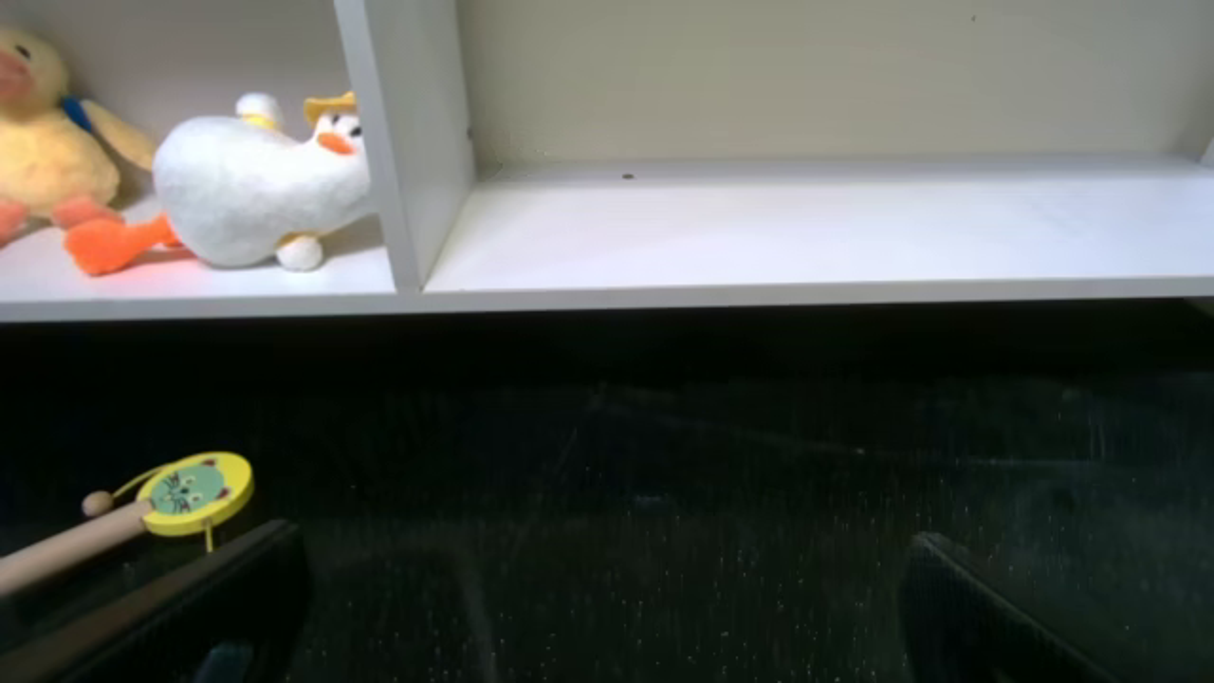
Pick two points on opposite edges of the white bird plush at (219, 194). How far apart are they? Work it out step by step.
Actual size: about 7.5 cm
Edge pixels: (218, 119), (220, 267)
Size in the image = sqrt((220 - 218)^2 + (267 - 119)^2) = 148 px
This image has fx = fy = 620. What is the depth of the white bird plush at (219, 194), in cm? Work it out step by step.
Depth = focal length * actual size / size in the image = 620 * 7.5 / 148 = 31.4 cm
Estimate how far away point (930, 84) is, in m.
0.430
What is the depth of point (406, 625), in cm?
25.2
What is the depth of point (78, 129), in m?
0.383
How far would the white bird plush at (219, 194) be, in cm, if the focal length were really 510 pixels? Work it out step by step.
Depth = focal length * actual size / size in the image = 510 * 7.5 / 148 = 25.8 cm
